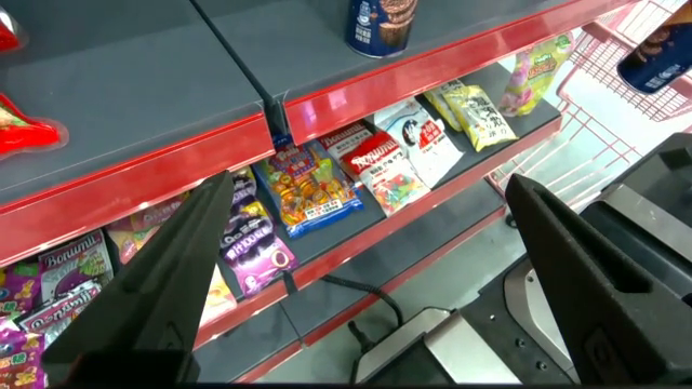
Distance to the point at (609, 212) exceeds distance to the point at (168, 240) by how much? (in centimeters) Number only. 34.2
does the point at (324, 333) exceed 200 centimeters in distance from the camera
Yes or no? no
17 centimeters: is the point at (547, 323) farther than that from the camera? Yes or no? yes
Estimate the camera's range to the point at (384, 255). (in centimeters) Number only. 114.8
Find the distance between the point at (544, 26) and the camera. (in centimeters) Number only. 44.4
